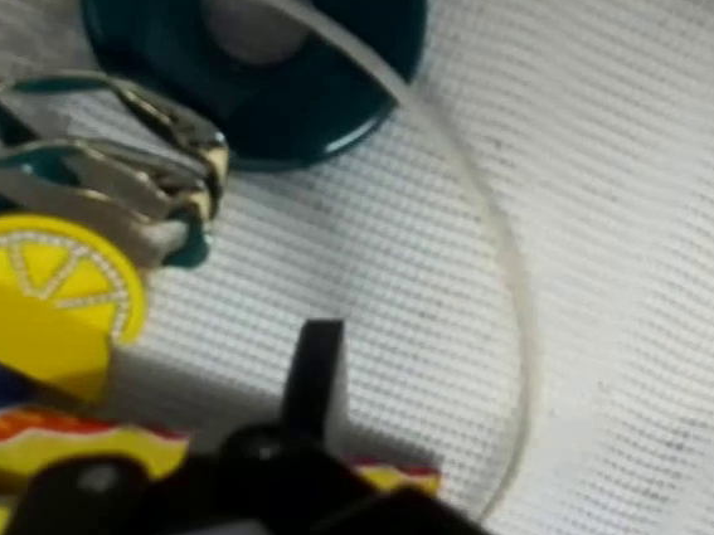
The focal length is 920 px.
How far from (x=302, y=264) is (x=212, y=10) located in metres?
0.048

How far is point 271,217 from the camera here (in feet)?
0.558

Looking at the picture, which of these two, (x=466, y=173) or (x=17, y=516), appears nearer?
(x=17, y=516)

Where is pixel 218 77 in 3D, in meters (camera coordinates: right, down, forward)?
(-0.023, -0.033, 0.159)

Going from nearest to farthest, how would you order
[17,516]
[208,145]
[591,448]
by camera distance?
[17,516] → [208,145] → [591,448]

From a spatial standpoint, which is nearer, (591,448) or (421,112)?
(421,112)

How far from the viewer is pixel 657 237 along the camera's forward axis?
171 mm

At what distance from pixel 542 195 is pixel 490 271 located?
1.7cm

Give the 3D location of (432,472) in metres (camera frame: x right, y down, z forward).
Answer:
(0.015, 0.040, 0.183)

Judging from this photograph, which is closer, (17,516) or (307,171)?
(17,516)

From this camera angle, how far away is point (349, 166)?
0.552 feet

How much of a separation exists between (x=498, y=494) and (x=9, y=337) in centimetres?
9.7

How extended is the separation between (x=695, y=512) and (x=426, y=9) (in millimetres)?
114

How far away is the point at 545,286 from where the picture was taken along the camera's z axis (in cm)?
17.4

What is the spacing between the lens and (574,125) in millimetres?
166

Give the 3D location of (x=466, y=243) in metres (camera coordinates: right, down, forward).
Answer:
(0.021, -0.005, 0.172)

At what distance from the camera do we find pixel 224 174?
164 millimetres

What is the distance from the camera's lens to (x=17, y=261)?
0.544ft

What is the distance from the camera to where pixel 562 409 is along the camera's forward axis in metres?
0.180

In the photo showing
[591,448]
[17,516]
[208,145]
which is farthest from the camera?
[591,448]

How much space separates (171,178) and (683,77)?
0.093 m

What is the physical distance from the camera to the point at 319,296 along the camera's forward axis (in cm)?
17.4

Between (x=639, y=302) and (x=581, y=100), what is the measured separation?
0.041m
